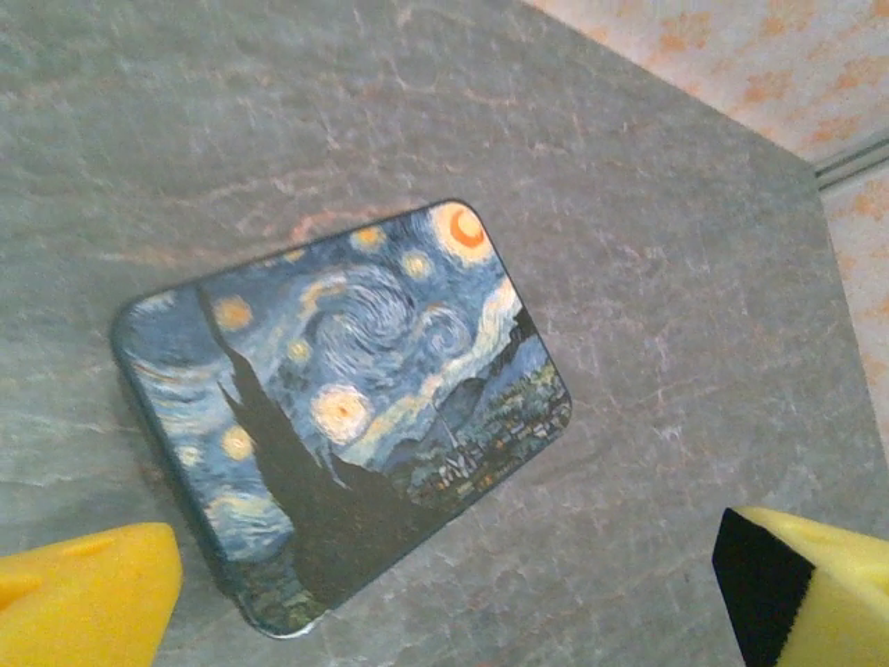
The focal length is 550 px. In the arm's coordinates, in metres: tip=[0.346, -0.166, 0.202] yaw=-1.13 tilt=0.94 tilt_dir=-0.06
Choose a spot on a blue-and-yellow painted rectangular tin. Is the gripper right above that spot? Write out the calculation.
Blue-and-yellow painted rectangular tin: pixel (349, 418)
Going straight down, the gripper lands at: (266, 531)
Offset right in the image ~ 0.028 m
Offset up in the image ~ 0.042 m
Image right, in the arm's axes = (cos(yaw), sin(yaw)) = (cos(-1.13), sin(-1.13)) = (0.427, -0.904)
Image up, in the arm's axes = (-sin(yaw), cos(yaw)) = (0.904, 0.427)
Move = offset right * image right + offset up * image up = 0.028 * (0.427, -0.904) + 0.042 * (0.904, 0.427) = (0.050, -0.007) m
New position = tip + move = (0.346, -0.166) + (0.050, -0.007) = (0.396, -0.173) m
Distance to move = sqrt(0.050**2 + (-0.007)**2) = 0.050 m
Lined up (within 0.02 m)? 0.050 >= 0.02, so no
